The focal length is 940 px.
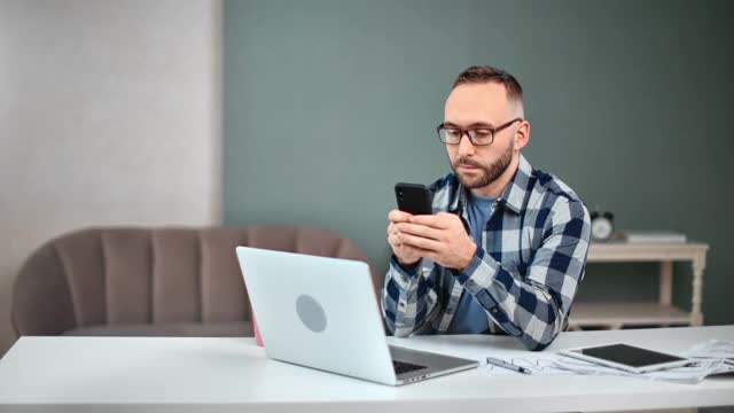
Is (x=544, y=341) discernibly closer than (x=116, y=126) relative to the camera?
Yes

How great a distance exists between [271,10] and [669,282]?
248cm

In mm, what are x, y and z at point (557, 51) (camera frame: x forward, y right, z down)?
(4859, 991, -807)

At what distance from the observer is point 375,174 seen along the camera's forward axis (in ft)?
15.7

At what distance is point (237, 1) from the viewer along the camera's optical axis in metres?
4.64

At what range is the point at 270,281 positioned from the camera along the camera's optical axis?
2.03 metres

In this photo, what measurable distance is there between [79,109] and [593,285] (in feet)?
9.05

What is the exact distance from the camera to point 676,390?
6.20 feet

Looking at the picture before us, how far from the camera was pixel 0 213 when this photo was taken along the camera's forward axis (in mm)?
4508

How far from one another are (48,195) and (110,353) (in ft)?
8.47

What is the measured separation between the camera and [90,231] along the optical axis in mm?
4395

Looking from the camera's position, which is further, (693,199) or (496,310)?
(693,199)

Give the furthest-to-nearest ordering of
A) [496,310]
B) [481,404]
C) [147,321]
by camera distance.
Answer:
[147,321], [496,310], [481,404]

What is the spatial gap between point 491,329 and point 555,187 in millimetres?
421

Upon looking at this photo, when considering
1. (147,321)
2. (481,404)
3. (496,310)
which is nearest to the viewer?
(481,404)

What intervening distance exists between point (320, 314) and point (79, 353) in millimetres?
624

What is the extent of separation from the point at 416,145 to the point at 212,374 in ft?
9.66

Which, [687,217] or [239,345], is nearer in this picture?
[239,345]

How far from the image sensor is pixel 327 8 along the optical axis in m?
4.70

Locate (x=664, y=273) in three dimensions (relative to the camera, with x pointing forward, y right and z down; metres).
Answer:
(4.89, 1.56, 0.35)

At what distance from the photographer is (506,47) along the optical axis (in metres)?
4.81

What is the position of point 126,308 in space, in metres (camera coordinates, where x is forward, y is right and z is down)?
(4.33, -1.11, 0.47)

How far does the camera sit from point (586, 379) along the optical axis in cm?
196
